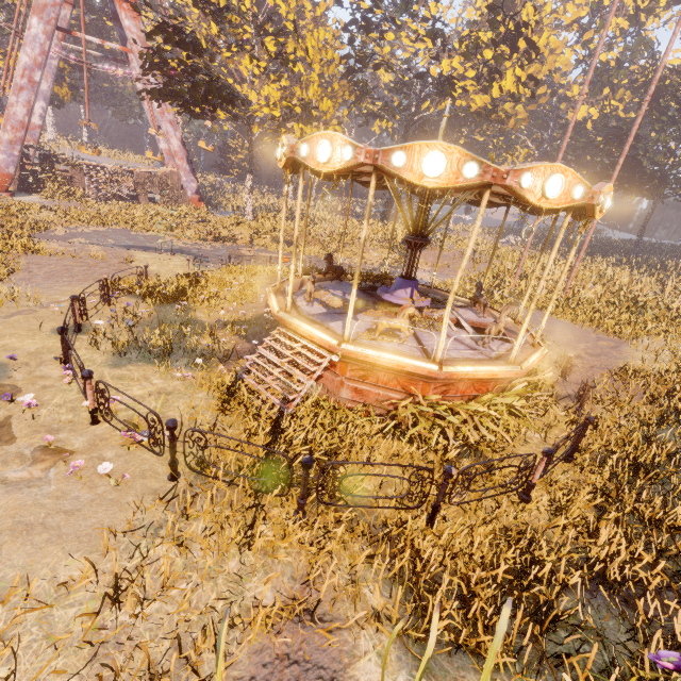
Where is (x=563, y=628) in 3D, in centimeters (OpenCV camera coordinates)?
(268, 346, 410)

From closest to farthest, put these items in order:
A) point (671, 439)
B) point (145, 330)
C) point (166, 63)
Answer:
1. point (671, 439)
2. point (145, 330)
3. point (166, 63)

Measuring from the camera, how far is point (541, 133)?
52281 mm

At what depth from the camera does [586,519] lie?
607cm

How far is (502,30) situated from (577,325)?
27.0 meters

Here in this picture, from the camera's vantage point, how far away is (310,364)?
295 inches

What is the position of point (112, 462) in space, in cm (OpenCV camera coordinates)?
(-350, 187, 521)

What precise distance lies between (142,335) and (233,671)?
794 centimetres

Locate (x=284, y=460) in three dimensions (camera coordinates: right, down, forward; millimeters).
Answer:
(-925, 1982, 5637)

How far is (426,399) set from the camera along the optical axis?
24.6 feet

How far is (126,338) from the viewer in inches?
314

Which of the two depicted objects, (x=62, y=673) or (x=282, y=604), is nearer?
(x=62, y=673)

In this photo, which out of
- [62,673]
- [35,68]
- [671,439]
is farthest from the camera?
[35,68]

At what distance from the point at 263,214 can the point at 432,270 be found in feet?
53.2

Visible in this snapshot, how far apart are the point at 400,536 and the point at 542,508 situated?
9.77ft

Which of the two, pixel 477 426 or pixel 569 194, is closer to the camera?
pixel 569 194

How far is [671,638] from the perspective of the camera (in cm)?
379

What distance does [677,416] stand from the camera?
8180mm

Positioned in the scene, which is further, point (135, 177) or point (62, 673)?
point (135, 177)

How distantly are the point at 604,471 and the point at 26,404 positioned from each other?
10394 mm

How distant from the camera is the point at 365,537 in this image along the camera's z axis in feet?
15.0

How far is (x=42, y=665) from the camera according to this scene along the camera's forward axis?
3.12 meters

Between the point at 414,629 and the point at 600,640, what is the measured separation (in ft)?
6.89
